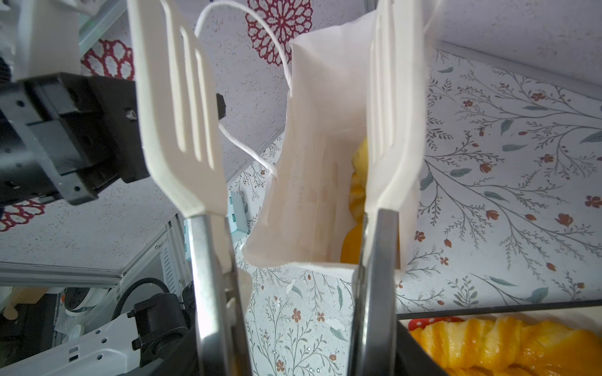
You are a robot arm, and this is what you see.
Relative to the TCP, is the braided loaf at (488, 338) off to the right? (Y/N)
Y
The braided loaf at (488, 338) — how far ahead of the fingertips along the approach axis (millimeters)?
78 mm
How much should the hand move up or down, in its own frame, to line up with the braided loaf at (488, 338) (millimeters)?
down by 176 mm
